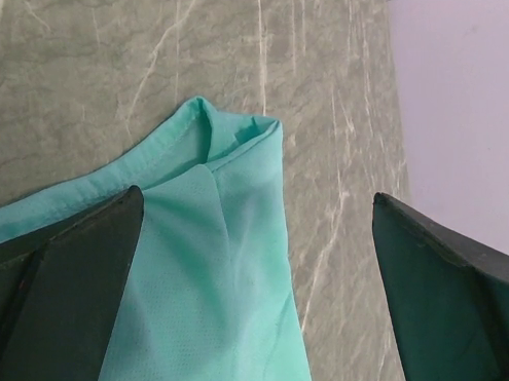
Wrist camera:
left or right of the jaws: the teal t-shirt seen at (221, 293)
Confirmed: left.
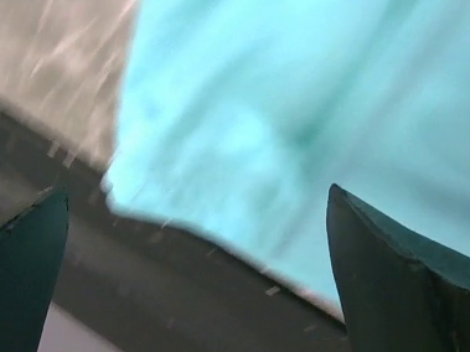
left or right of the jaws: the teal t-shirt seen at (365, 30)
Confirmed: right.
